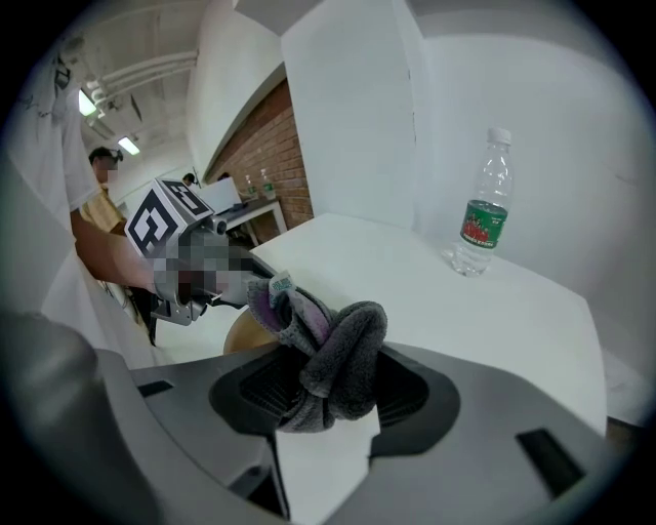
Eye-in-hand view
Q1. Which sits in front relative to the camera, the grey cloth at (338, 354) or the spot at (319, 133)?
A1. the grey cloth at (338, 354)

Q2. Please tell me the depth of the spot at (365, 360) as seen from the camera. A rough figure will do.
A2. ~0.08 m

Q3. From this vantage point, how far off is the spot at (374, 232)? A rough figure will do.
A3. ~0.38 m

